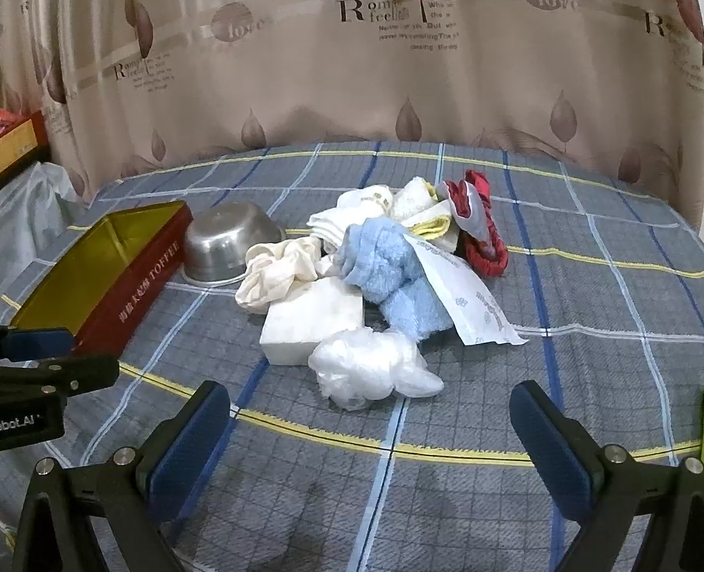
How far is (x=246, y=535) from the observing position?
5.46 inches

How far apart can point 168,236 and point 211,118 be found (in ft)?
1.196

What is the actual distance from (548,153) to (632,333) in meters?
0.386

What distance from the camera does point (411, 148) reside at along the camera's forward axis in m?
0.501

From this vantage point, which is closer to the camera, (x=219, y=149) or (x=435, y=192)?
(x=435, y=192)

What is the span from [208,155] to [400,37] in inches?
17.60

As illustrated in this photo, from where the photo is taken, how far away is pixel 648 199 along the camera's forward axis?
0.384 m

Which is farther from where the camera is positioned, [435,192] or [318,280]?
[435,192]

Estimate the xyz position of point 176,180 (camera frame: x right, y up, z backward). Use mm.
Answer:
(-349, 207, -571)

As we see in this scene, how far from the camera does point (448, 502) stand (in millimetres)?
146

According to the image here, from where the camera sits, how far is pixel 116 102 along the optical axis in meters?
0.563

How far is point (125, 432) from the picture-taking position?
190mm

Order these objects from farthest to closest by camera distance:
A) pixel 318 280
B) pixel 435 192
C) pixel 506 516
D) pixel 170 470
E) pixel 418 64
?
1. pixel 418 64
2. pixel 435 192
3. pixel 318 280
4. pixel 506 516
5. pixel 170 470

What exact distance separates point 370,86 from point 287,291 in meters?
0.401

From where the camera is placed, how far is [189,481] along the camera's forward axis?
0.072 m

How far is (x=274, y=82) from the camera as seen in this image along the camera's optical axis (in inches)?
19.42

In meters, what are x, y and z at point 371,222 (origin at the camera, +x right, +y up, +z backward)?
(0.014, 0.044, -0.232)

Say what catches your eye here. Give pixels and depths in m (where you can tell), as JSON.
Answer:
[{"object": "patterned curtain", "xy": [372, 54], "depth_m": 0.434}, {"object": "white foam block", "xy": [313, 320], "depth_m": 0.229}, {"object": "blue towel", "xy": [389, 266], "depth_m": 0.230}, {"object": "red scrunchie", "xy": [483, 239], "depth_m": 0.247}, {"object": "crumpled clear plastic bag", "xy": [372, 366]}, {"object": "cream scrunchie", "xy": [280, 271], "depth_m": 0.246}]
